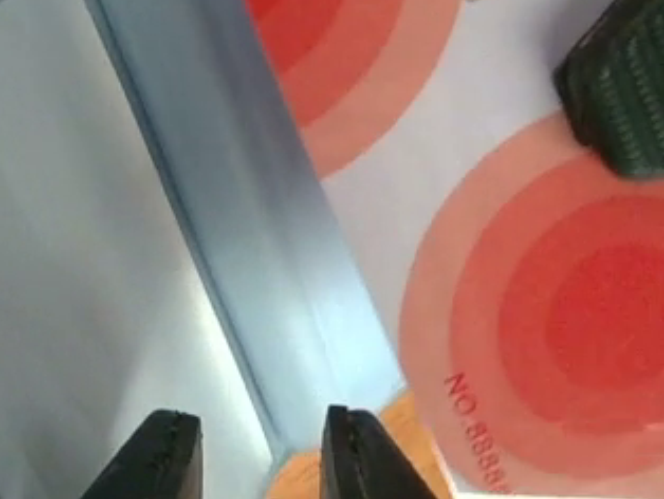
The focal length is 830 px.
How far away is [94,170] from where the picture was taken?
10.2 cm

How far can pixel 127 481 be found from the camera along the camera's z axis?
0.249 ft

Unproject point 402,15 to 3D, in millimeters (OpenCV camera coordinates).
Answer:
(8, -25, 88)

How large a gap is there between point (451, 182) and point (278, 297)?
0.040 metres

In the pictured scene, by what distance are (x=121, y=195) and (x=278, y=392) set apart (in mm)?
46

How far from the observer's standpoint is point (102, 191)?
0.103 metres

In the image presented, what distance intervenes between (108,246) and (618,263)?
0.062 meters

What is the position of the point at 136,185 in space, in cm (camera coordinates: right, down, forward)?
(-2.6, -0.9, 11.0)

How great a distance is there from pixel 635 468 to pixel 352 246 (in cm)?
4.7

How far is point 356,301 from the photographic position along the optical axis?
0.429 ft

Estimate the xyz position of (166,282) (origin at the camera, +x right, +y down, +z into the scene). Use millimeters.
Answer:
(-23, 5, 115)

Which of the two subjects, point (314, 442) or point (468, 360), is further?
point (314, 442)

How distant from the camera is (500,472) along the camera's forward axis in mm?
107

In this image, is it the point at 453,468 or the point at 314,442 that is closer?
the point at 453,468

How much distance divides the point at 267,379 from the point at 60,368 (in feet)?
0.145

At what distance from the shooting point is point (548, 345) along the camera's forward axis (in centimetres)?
10.3

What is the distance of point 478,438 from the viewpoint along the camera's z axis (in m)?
0.105

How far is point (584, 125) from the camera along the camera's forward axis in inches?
3.62

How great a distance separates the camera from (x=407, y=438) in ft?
0.588

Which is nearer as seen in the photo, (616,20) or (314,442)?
(616,20)

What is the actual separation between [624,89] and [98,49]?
6.3 cm
